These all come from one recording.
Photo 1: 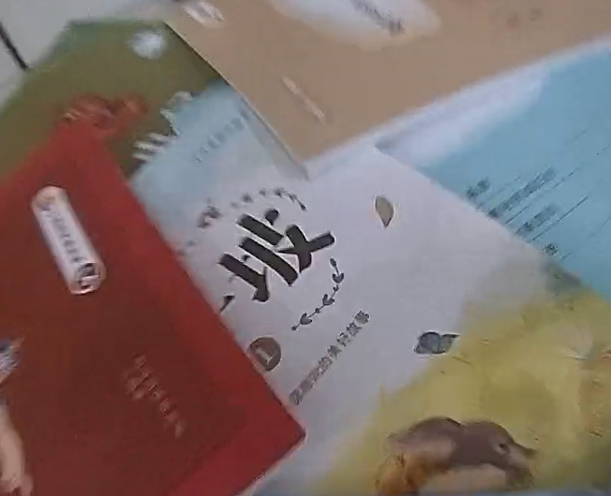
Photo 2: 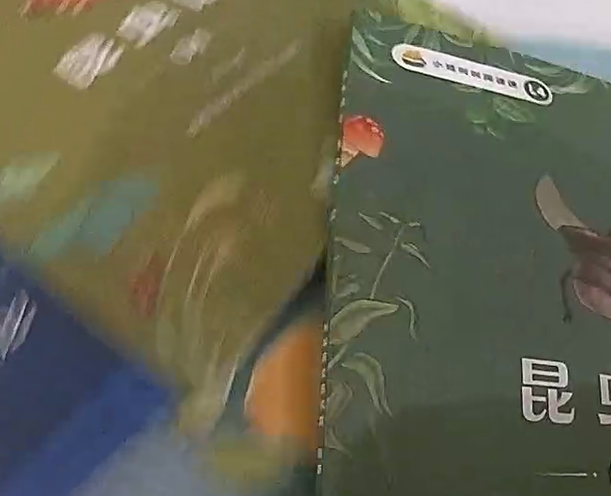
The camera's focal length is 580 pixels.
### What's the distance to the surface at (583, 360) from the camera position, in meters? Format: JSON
{"value_m": 0.126}

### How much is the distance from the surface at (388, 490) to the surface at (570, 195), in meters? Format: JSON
{"value_m": 0.094}

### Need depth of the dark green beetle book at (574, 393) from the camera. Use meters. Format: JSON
{"value_m": 0.121}

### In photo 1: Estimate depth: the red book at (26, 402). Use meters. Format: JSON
{"value_m": 0.171}

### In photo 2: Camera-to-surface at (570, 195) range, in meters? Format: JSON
{"value_m": 0.147}

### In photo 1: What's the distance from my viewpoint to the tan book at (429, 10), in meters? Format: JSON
{"value_m": 0.244}

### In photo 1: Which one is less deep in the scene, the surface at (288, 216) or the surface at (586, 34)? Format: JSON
{"value": "surface at (288, 216)"}

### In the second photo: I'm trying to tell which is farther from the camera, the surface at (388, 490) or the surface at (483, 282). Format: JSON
{"value": "surface at (483, 282)"}

